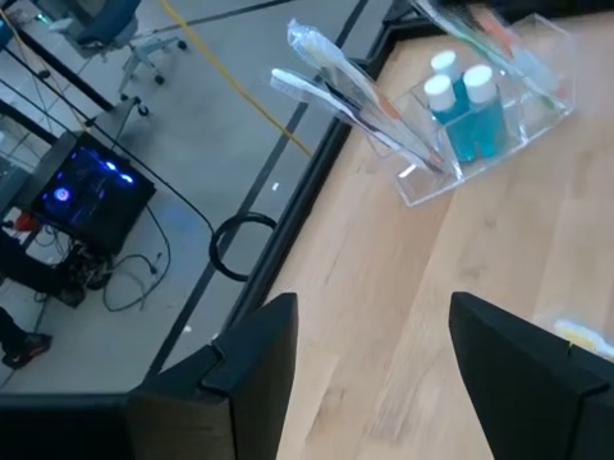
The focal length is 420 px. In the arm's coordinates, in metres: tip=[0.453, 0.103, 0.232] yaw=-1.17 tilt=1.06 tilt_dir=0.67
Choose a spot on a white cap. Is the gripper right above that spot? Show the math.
White cap: at (481, 90)
Where the gripper would land: (499, 453)
Error right in the picture ≈ 0.058 m, ignoring height (the point only appears left of the landing spot because of the viewpoint)
Error up in the picture ≈ 0.246 m
Picture right, in the arm's axes = (cos(yaw), sin(yaw)) = (cos(-1.17), sin(-1.17)) = (0.390, -0.921)
Picture up, in the arm's axes = (-sin(yaw), cos(yaw)) = (0.921, 0.390)
Move = error right * picture right + error up * picture up = 0.058 * (0.390, -0.921) + 0.246 * (0.921, 0.390) = (0.249, 0.043) m
Goal = tip + move = (0.453, 0.103) + (0.249, 0.043) = (0.702, 0.146) m
Length of the move = sqrt(0.249^2 + 0.043^2) = 0.253 m
Lined up (within 0.02 m)? 0.253 >= 0.02, so no
